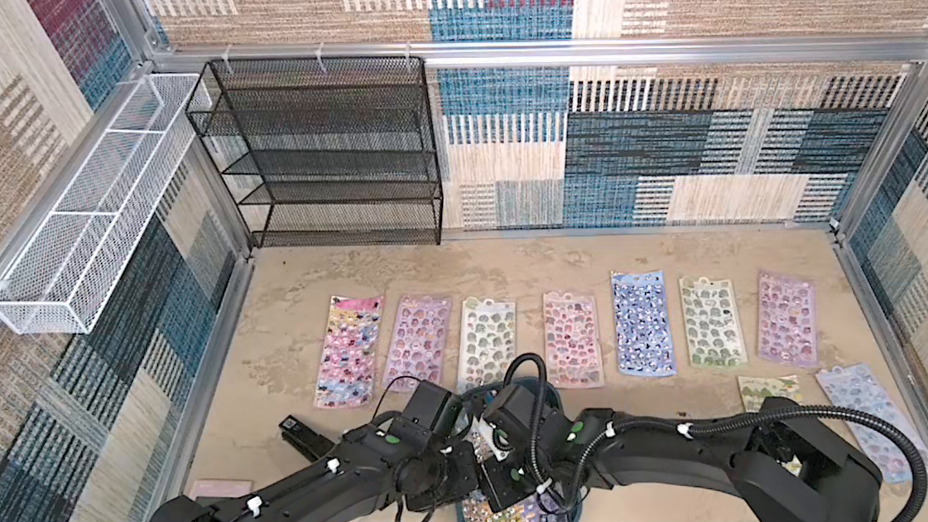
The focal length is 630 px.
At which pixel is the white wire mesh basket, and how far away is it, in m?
(71, 266), 0.728 m
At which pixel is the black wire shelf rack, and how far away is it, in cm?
(305, 151), 112.1 cm
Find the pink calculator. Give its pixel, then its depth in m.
(199, 486), 0.900 m
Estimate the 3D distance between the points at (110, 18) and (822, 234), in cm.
125.3
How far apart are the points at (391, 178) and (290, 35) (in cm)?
30.2
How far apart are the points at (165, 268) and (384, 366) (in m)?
0.38
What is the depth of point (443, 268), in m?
1.18
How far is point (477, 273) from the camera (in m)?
1.17
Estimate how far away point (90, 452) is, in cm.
82.4
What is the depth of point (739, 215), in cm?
125.9
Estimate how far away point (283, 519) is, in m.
0.49
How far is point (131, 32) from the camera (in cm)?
90.3
